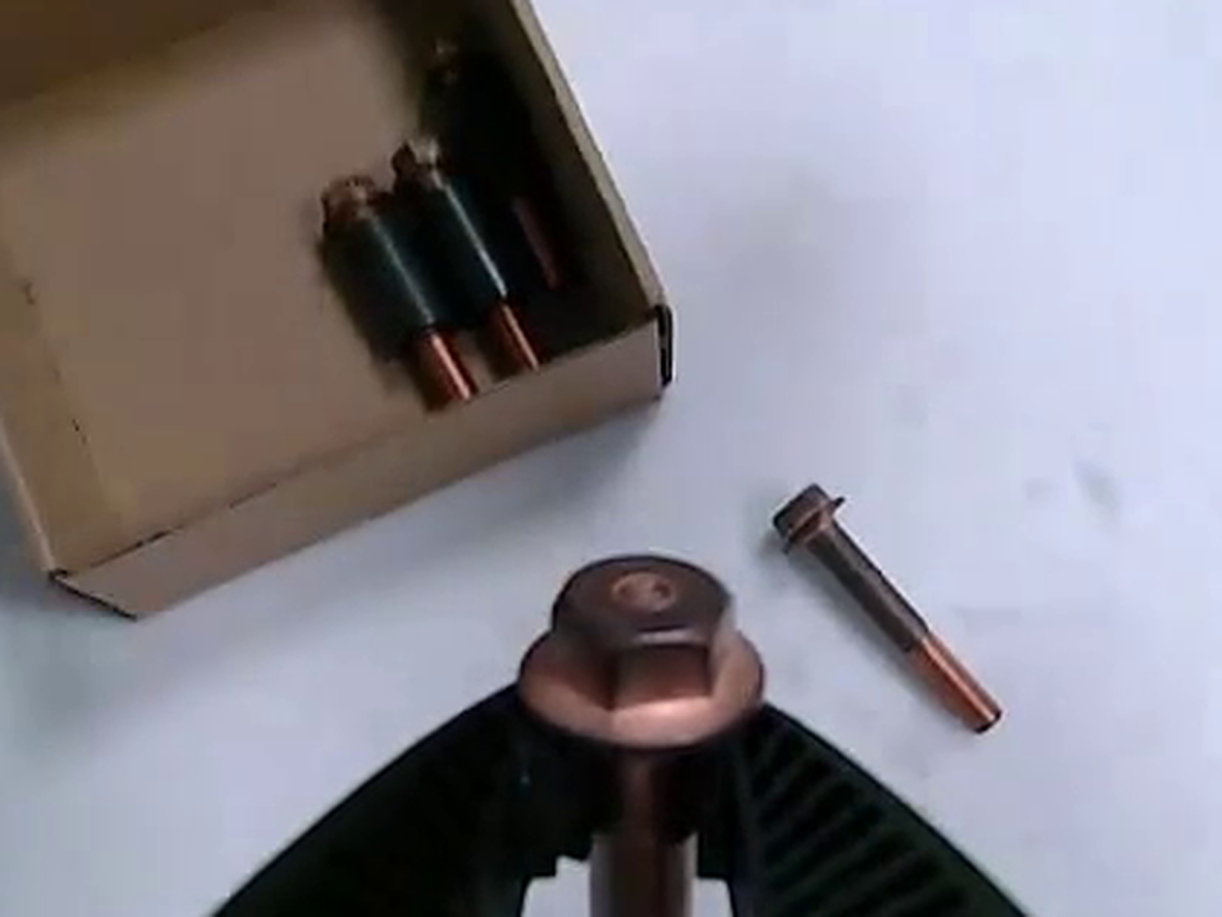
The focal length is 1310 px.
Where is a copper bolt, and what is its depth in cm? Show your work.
Pixel: (807, 525)
Opposite edges: (792, 500), (1000, 712)
Size in pixels = sqrt((1000 - 792)^2 + (712 - 500)^2) = 297 px
Real size ≈ 7.4 cm
Depth = focal length * real size / size in pixels = 1310 * 7.4 / 297 = 32.6 cm
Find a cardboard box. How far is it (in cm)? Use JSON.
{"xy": [117, 103], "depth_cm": 37.0}
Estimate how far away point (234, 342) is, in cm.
35.3
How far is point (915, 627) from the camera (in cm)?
32.9
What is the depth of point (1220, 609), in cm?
34.2
